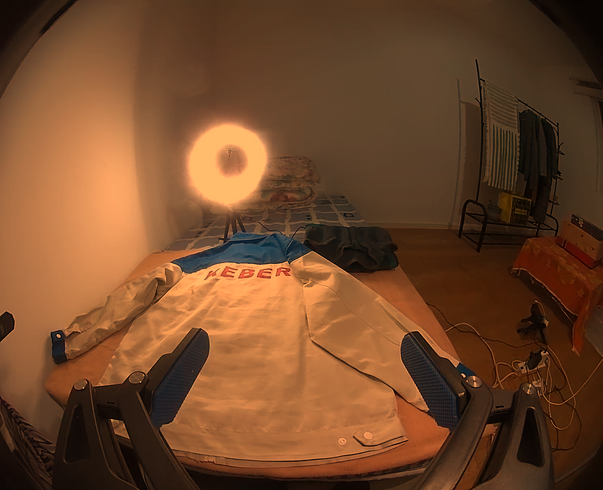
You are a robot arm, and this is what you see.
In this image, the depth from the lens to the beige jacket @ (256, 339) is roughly 16.3 in.
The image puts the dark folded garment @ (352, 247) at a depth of 25.8 in.
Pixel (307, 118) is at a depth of 61.7 in.
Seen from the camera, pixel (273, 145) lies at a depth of 64.6 in.
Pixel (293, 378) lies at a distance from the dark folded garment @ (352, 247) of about 16.5 in.
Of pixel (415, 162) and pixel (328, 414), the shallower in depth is pixel (328, 414).
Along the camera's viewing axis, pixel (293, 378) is 13.2 in out.
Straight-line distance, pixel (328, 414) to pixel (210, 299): 14.7 in.
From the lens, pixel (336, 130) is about 63.8 in away.
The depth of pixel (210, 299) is 20.4 in.
